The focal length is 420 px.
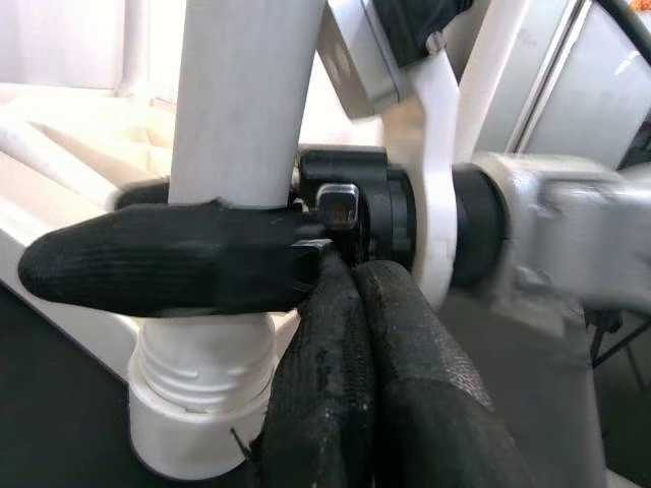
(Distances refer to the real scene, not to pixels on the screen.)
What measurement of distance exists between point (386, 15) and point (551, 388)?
266mm

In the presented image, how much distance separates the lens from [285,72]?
0.102 meters

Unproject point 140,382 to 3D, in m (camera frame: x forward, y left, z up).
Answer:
(0.143, 0.065, -0.047)

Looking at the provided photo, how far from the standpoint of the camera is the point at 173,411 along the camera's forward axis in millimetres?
137

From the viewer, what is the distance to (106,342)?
18.3 centimetres

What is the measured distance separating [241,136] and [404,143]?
0.168ft

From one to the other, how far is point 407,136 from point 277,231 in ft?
0.171

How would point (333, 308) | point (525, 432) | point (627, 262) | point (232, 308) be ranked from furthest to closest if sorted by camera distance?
point (525, 432)
point (627, 262)
point (232, 308)
point (333, 308)

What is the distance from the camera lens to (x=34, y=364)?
18.3 cm

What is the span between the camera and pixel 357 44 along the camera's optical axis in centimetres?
10.6

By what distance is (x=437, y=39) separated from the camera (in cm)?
10.4

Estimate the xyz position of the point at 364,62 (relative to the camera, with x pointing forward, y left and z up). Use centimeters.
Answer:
(10.8, -0.9, 4.8)

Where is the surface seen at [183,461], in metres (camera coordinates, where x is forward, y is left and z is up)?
(0.145, 0.051, -0.076)

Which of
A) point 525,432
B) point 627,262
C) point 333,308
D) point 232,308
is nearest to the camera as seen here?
point 333,308

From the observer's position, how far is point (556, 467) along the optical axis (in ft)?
0.704

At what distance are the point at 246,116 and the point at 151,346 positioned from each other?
83 millimetres

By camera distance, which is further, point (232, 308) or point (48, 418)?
point (48, 418)

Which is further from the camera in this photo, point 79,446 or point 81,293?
point 79,446

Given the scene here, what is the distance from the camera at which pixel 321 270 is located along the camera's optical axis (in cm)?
9.2

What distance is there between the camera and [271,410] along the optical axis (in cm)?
6.2

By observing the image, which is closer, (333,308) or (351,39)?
(333,308)

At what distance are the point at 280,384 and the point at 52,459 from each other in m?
0.138
